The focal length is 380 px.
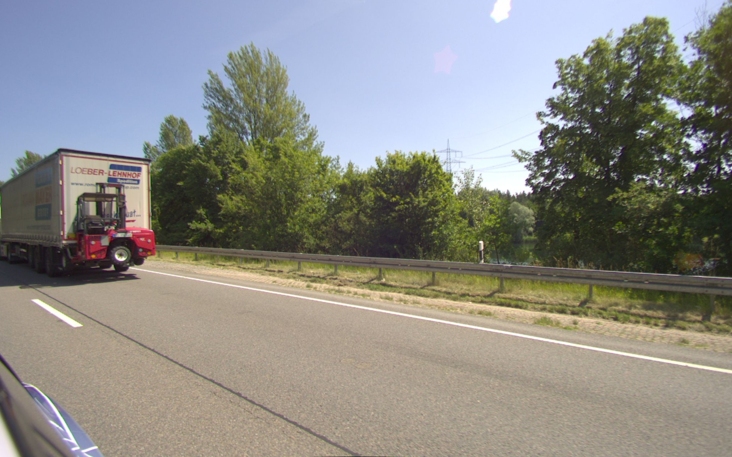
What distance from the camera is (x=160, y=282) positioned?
11472mm

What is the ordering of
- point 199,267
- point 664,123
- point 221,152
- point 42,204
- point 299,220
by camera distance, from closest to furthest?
1. point 664,123
2. point 42,204
3. point 199,267
4. point 299,220
5. point 221,152

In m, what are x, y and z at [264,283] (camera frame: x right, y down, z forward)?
(-2.97, 1.69, 11.82)

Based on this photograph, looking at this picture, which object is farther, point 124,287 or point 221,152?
point 221,152

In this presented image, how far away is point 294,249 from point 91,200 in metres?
12.1

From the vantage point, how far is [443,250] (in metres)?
15.7

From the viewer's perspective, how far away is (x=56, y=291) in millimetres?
9901

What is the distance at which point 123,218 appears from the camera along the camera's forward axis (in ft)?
37.0

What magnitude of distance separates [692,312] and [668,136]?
8398mm

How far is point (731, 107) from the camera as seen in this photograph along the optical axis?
34.5ft

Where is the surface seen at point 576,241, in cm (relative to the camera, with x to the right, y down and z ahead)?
(848, 54, 1494)

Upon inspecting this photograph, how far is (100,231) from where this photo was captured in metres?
10.2

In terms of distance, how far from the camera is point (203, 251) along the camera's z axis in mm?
18871

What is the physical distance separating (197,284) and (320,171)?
14.1 m

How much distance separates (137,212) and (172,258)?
1699 mm

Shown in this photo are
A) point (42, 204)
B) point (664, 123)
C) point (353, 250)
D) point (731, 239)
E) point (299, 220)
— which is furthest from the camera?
point (299, 220)

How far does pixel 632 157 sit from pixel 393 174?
9.02 metres

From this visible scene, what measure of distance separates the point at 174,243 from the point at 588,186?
1408 centimetres

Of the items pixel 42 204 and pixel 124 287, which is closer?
pixel 124 287

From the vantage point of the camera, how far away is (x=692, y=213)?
32.8ft

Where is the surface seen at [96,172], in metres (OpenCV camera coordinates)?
(-7.49, -1.50, 10.81)

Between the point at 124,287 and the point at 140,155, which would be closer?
the point at 124,287

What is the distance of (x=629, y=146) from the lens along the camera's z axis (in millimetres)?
15264
